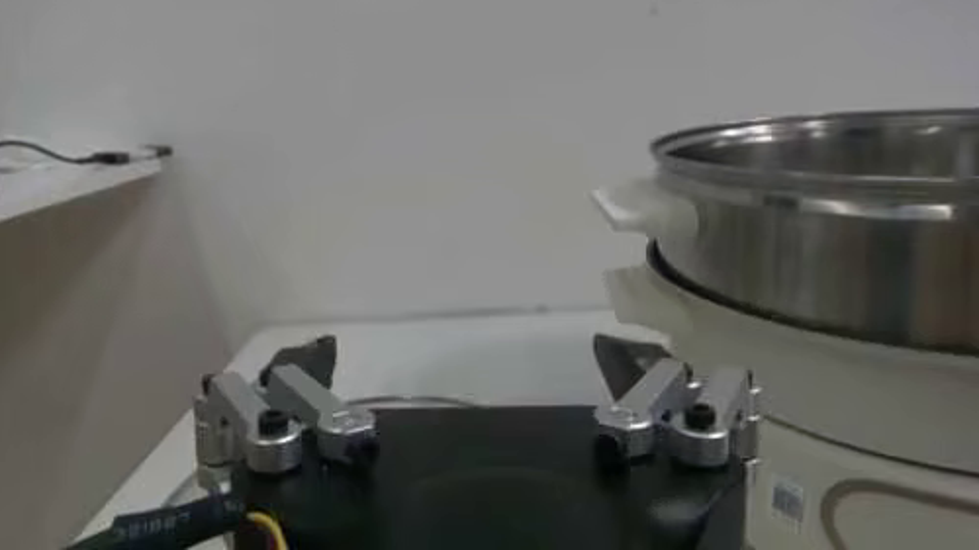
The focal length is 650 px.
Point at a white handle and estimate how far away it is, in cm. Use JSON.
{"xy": [647, 210], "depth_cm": 35.0}
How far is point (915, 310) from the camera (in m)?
0.26
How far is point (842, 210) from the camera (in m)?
0.27
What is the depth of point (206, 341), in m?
0.77
